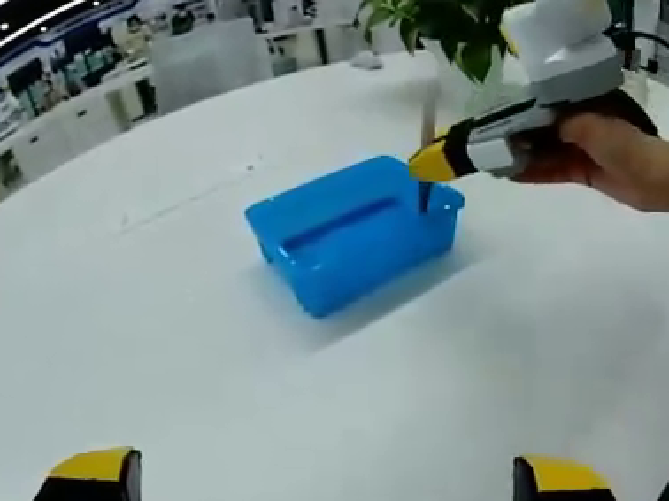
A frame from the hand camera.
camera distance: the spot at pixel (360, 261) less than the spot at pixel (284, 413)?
No
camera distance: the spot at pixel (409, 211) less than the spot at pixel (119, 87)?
Yes
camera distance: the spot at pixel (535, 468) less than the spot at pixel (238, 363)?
Yes
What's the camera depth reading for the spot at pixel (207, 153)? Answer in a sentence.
It's about 605 mm away.
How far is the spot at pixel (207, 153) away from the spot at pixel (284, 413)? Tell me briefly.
496 mm
